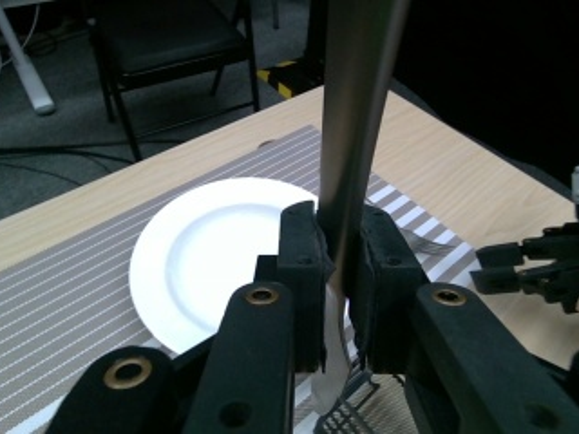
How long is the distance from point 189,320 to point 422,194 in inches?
12.42

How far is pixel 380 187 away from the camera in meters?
0.49

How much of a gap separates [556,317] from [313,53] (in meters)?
1.52

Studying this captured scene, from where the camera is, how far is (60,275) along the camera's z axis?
0.39m

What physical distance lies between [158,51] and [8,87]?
99.1 cm

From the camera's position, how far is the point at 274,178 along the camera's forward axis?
0.49 metres

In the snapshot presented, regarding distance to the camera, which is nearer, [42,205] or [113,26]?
[42,205]

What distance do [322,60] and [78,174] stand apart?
3.476ft

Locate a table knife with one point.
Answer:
[357, 127]

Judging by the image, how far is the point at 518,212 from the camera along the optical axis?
1.560 ft

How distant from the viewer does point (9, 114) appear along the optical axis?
1.53 metres

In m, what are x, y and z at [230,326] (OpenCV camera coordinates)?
(-0.009, 0.017, 0.063)

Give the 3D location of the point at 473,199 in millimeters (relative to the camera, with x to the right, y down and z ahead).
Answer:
(231, -22, 485)

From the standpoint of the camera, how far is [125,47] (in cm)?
106.8

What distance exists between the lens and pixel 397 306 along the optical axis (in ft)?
0.26

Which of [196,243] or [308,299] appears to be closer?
[308,299]

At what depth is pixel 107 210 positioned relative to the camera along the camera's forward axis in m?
0.44
